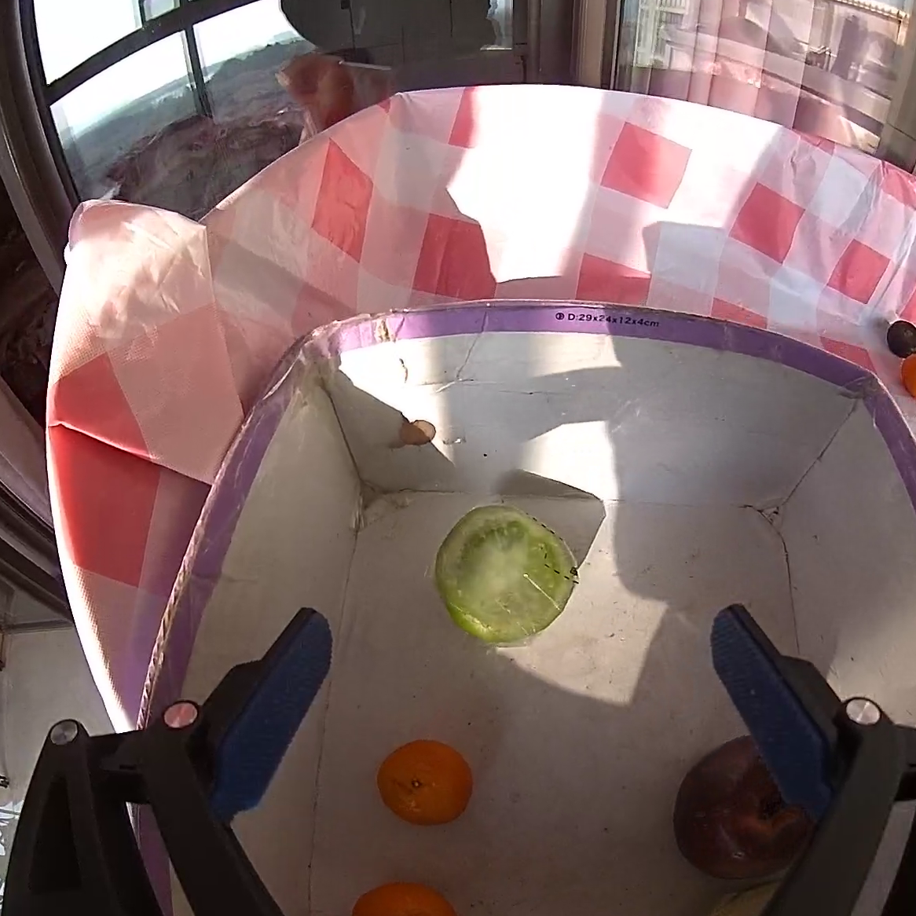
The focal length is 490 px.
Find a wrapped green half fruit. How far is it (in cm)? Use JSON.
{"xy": [506, 584], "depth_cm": 20.7}
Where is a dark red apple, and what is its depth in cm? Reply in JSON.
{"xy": [738, 820], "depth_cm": 13.5}
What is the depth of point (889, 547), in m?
0.16
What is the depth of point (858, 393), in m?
0.17
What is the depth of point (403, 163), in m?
0.26
